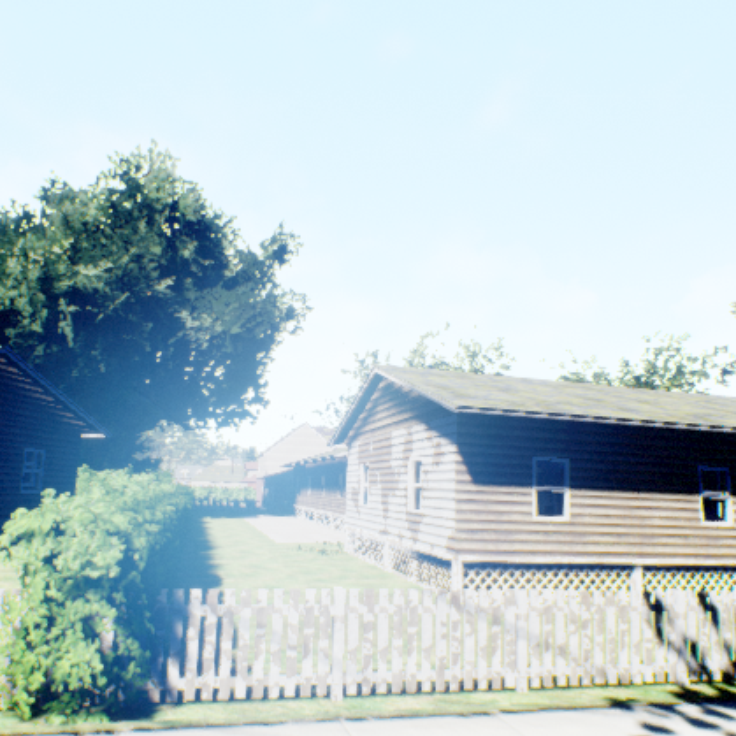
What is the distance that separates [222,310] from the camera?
136ft

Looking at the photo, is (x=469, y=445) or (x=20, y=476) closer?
(x=469, y=445)

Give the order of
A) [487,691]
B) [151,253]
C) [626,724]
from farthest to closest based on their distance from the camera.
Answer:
[151,253] > [487,691] > [626,724]

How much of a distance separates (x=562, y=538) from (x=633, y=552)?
6.78 ft

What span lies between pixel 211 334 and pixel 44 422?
71.1 feet

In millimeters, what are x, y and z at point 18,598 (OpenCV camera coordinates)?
(-3839, 2532, 5668)

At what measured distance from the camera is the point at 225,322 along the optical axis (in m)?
39.4

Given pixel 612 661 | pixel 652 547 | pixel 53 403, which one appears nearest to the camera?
pixel 612 661

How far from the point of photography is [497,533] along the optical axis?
45.0 feet

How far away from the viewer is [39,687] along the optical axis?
534 centimetres

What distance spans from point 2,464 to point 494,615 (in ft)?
57.7

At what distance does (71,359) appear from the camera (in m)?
37.1

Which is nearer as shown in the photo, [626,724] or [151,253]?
[626,724]

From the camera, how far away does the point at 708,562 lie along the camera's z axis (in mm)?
15219

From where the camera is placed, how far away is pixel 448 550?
1361 cm

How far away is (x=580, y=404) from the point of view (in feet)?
50.3

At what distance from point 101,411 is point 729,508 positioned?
4098 cm

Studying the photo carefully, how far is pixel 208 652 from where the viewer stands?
20.1ft

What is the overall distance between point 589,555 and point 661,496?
2721mm

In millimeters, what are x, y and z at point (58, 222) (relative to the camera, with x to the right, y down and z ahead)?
(-23048, -10654, 41046)

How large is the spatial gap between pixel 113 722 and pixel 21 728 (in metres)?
0.84

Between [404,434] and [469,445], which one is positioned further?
[404,434]

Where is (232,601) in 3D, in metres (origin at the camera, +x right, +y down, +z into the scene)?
(-1.61, 2.78, 6.33)
